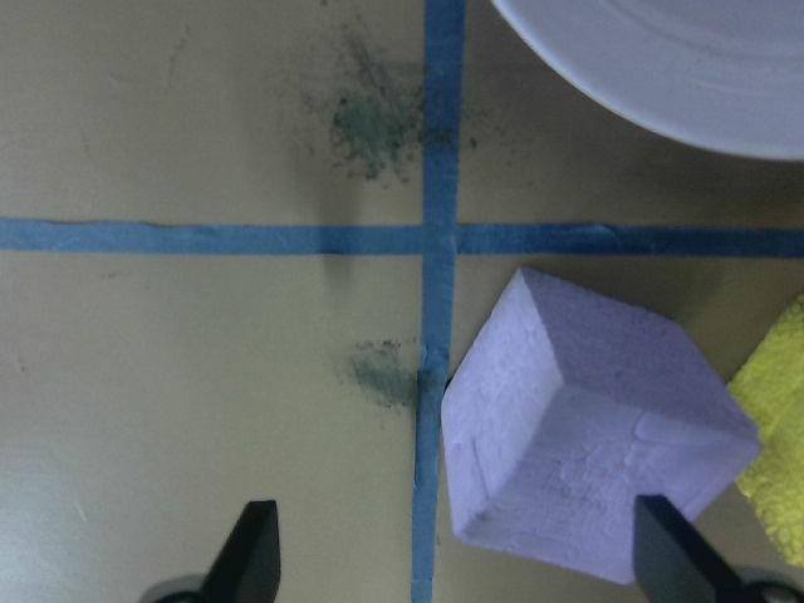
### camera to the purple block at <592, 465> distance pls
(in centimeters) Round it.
Looks like 14 cm.

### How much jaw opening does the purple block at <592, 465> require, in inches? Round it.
Just about 3 in.

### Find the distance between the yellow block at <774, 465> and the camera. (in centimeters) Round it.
Somewhere near 18 cm.

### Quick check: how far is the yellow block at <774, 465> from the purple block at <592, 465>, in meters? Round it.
My estimate is 0.08 m.

